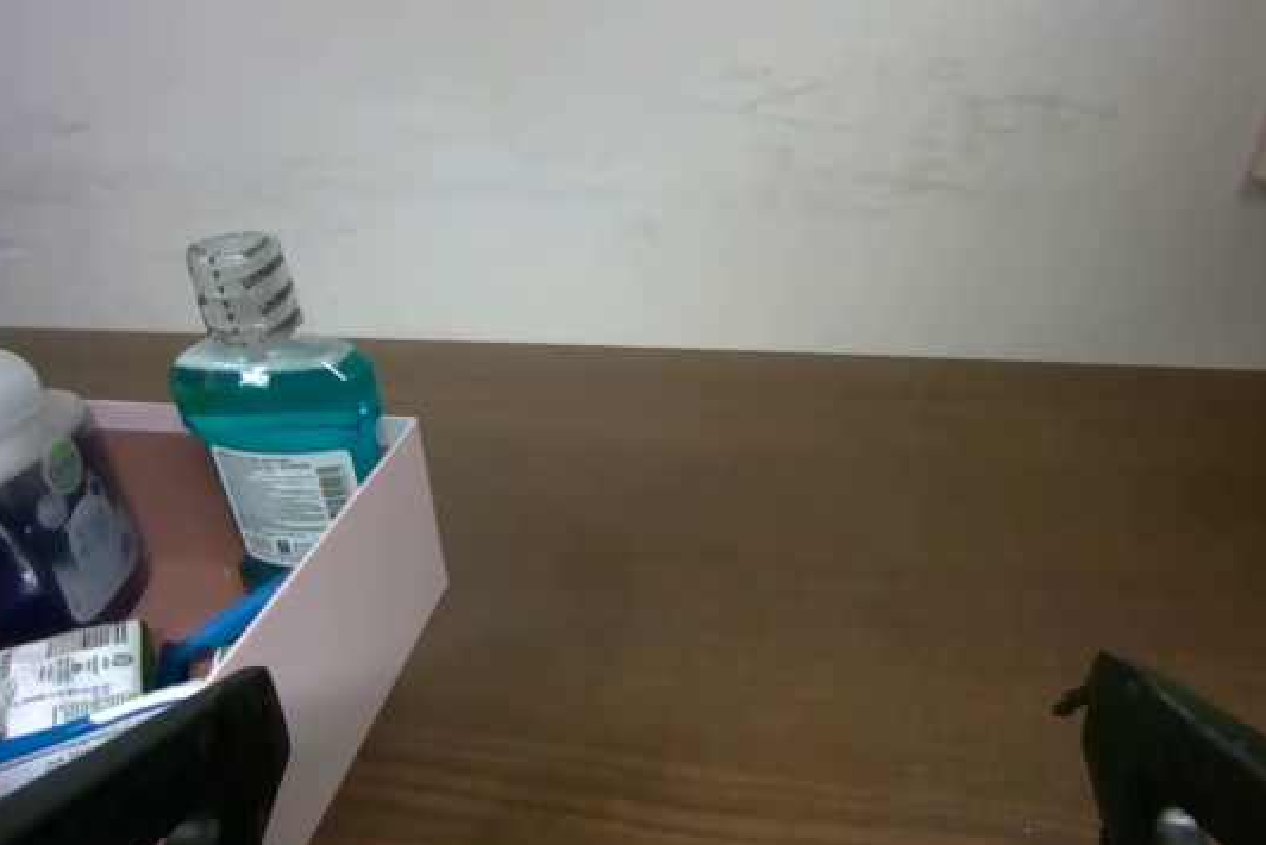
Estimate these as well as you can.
### The teal bottle at pixel (277,396) sits toward which compass direction, east or west, if this photo was taken with the camera level and looking south? Format: JSON
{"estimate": "east"}

### If the two vertical halves of the frame changed places, would the cap at pixel (241,277) be found to the left of the centre line? Format: JSON
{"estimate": "no"}

